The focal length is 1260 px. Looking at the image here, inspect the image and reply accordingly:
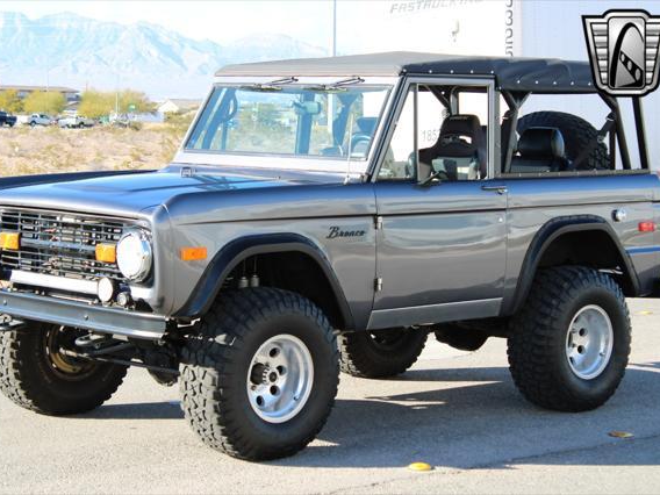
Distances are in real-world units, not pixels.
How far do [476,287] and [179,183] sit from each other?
1.85 meters

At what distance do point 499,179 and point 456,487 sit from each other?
219 centimetres

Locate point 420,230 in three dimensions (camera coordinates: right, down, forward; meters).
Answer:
(0.50, -0.09, 7.00)

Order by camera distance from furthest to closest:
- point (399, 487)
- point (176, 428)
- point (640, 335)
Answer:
point (640, 335)
point (176, 428)
point (399, 487)

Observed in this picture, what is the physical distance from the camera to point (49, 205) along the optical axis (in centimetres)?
638

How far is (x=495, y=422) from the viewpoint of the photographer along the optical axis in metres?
7.45

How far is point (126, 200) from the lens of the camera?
6.14 metres

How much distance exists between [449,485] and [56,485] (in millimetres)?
1849

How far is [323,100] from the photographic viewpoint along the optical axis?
24.5 ft

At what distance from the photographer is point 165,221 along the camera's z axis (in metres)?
5.91

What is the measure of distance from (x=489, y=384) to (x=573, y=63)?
2.23 m

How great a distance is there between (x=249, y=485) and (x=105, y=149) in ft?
148

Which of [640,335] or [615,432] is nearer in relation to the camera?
[615,432]

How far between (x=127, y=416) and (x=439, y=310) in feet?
6.38

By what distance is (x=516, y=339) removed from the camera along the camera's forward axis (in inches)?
304

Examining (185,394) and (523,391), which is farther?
(523,391)

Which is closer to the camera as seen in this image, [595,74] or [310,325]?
[310,325]

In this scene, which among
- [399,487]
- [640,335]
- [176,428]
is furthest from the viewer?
[640,335]

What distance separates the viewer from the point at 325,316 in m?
6.77

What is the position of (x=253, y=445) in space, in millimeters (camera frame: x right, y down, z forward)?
(-376, 978, 6235)

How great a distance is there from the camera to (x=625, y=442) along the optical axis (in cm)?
701

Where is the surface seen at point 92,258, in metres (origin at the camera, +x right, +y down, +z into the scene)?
(-1.18, 0.05, 6.27)

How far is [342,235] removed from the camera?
6.62m
